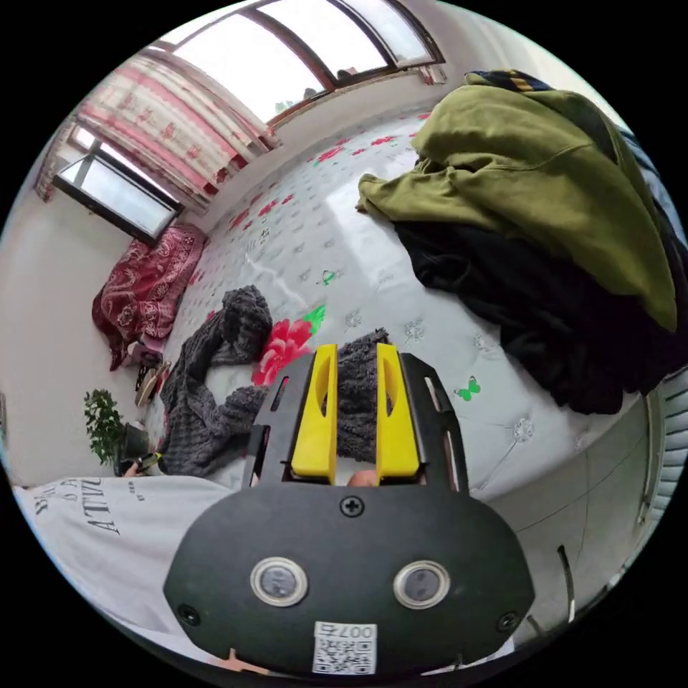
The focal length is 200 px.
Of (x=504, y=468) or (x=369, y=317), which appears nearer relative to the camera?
(x=504, y=468)

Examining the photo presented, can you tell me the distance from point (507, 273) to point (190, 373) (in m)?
0.94

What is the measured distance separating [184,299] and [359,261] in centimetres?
145.9

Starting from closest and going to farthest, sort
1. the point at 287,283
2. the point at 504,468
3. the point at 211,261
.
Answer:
the point at 504,468 < the point at 287,283 < the point at 211,261

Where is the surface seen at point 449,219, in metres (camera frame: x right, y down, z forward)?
(0.204, -0.254, 0.312)

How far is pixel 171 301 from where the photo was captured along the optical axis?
119.0 centimetres

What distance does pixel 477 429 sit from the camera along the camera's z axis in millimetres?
265

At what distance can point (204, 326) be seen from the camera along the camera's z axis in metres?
0.67

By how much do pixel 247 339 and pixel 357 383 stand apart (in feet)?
1.11

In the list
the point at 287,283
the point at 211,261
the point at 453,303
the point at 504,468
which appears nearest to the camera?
the point at 504,468

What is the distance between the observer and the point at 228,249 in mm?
1057

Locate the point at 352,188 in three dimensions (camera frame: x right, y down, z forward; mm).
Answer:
(28, -654, 656)

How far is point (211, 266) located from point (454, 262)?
1439 millimetres

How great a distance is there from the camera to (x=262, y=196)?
3.951ft

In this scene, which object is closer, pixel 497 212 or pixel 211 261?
pixel 497 212

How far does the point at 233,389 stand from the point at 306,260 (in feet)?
1.50

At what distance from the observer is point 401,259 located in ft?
1.41

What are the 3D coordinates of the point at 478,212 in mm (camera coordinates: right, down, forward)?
(248, -256, 272)

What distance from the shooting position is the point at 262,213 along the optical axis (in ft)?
3.36

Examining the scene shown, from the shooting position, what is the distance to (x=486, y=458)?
243 millimetres

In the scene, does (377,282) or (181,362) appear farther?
(181,362)

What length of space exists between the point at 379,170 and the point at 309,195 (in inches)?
14.21

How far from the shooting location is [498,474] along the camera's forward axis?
0.22 metres
